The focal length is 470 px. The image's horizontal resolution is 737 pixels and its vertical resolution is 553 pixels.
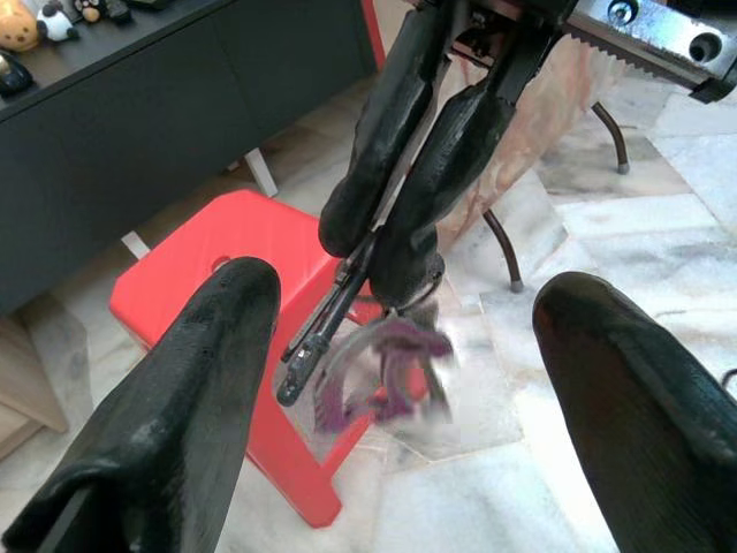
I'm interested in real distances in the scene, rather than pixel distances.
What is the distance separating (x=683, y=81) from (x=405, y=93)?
0.07 m

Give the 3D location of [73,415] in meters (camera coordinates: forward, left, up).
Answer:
(1.078, 0.695, -0.317)

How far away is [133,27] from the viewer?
97.0cm

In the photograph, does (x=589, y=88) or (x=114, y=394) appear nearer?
(x=114, y=394)

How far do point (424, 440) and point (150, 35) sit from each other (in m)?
0.96

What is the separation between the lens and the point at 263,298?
9.4cm

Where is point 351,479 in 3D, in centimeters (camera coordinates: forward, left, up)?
(84.2, 3.8, -36.3)

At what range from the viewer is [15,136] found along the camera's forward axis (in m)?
0.86

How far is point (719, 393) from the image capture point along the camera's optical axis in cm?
6.0

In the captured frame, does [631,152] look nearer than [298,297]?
No

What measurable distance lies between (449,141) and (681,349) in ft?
0.23

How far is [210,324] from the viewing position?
7.2 centimetres

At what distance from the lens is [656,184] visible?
1.13 metres

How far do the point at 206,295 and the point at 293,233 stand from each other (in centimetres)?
55.9

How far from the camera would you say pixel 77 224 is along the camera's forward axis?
986mm

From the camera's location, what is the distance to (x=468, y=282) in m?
1.07

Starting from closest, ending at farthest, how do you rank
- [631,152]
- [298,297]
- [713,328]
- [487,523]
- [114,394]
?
[114,394] < [298,297] < [487,523] < [713,328] < [631,152]
